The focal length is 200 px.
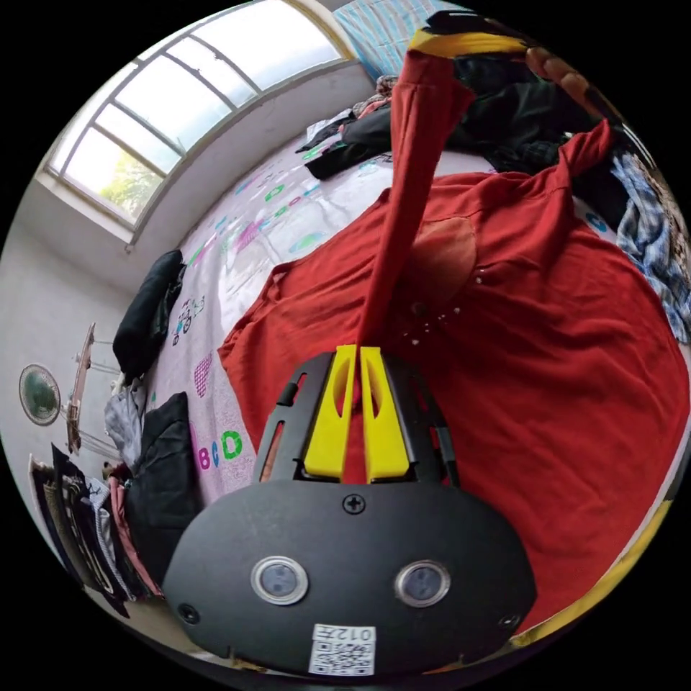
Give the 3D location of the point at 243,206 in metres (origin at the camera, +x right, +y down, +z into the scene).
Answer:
(-0.553, -0.765, 0.835)

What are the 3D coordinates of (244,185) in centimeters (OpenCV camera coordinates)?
(-80.6, -129.0, 114.2)

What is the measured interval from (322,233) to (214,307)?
1.280 feet

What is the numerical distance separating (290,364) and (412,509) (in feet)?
0.929

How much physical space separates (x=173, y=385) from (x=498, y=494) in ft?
2.822

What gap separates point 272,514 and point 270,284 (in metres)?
0.414

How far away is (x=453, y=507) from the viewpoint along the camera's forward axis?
0.044 metres

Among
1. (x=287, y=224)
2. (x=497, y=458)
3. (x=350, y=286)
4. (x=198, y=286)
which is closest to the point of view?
(x=497, y=458)

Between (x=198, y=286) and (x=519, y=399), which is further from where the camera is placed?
(x=198, y=286)

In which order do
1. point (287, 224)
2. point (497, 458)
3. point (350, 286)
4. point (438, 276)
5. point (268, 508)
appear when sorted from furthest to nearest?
point (287, 224) > point (350, 286) > point (438, 276) > point (497, 458) > point (268, 508)

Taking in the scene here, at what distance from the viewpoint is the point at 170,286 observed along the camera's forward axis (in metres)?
0.865

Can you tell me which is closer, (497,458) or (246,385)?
(497,458)

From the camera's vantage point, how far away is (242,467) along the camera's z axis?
28.5 cm

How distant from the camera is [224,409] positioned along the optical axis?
34.1 centimetres

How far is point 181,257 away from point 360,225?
4.399 feet

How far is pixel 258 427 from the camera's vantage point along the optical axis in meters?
0.292

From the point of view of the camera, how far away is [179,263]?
951 mm

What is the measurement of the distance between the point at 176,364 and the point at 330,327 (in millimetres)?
652

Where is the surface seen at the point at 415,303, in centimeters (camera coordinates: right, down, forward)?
(9.0, -6.2, 25.3)

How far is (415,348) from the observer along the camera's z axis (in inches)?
9.35

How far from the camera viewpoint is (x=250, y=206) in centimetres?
76.6

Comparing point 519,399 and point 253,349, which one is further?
point 253,349

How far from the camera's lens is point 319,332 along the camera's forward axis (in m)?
0.303
